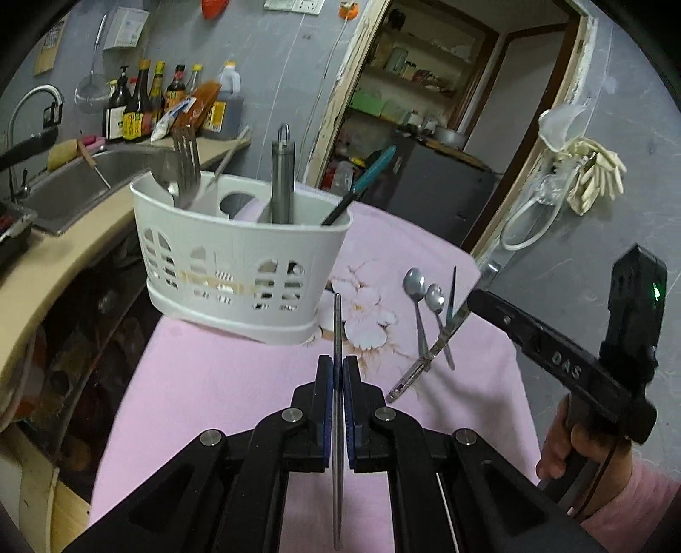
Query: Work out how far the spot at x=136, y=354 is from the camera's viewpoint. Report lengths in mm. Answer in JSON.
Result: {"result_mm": 667}
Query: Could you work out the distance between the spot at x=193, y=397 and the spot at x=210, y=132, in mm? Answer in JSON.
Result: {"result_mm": 727}
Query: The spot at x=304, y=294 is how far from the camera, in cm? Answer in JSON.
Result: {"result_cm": 20.6}
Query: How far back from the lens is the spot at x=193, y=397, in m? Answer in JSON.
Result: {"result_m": 0.177}
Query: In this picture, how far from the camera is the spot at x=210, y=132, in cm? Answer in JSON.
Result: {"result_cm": 57.8}
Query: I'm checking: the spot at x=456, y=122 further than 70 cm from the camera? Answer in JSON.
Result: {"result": true}
